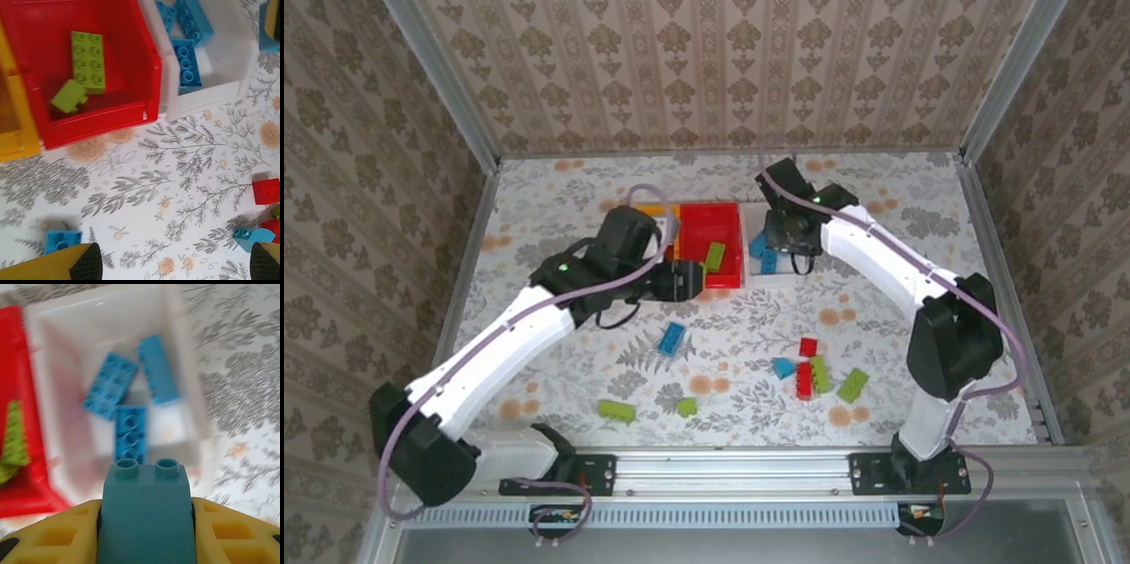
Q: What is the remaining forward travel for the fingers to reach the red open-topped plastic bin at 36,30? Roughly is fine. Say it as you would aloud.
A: twenty-five centimetres
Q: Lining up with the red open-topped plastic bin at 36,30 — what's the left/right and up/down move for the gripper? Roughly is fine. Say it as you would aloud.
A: left by fifteen centimetres, up by seven centimetres
